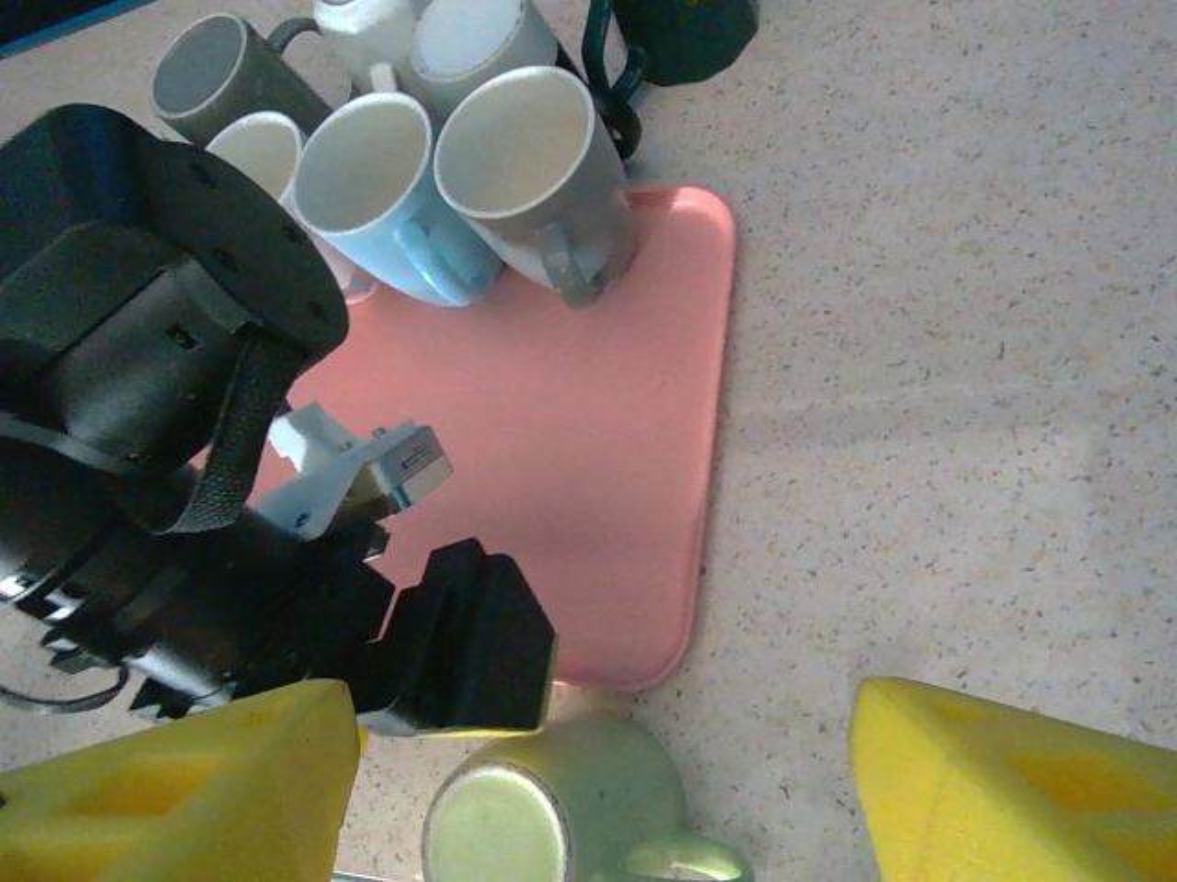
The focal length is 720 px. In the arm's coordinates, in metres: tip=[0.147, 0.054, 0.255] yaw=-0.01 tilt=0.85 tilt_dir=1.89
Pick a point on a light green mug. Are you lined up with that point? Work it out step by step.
Light green mug: pixel (578, 800)
Going straight down, the gripper lands at: (797, 700)
Offset right in the picture ≈ -0.065 m
Offset up in the picture ≈ -0.031 m
Picture right, in the arm's axes = (cos(yaw), sin(yaw)) = (cos(-0.01), sin(-0.01)) = (1.000, -0.010)
Picture up, in the arm's axes = (-sin(yaw), cos(yaw)) = (0.010, 1.000)
Move = offset right · picture right + offset up · picture up = -0.065 · (1.000, -0.010) + (-0.031) · (0.010, 1.000) = (-0.065, -0.030) m
Target = tip + move = (0.147, 0.054) + (-0.065, -0.030) = (0.082, 0.024) m
Length of the move = √((-0.065)² + (-0.030)²) = 0.072 m
Lined up (within 0.02 m)? 0.072 ≥ 0.02, so no
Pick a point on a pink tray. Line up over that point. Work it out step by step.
Pink tray: pixel (574, 418)
Going straight down, the gripper lands at: (797, 700)
Offset right in the picture ≈ -0.102 m
Offset up in the picture ≈ 0.145 m
Picture right, in the arm's axes = (cos(yaw), sin(yaw)) = (cos(-0.01), sin(-0.01)) = (1.000, -0.010)
Picture up, in the arm's axes = (-sin(yaw), cos(yaw)) = (0.010, 1.000)
Move = offset right · picture right + offset up · picture up = -0.102 · (1.000, -0.010) + 0.145 · (0.010, 1.000) = (-0.101, 0.146) m
Target = tip + move = (0.147, 0.054) + (-0.101, 0.146) = (0.046, 0.200) m
Length of the move = √((-0.101)² + 0.146²) = 0.178 m
Already lined up (within 0.02 m)? 0.178 ≥ 0.02, so no
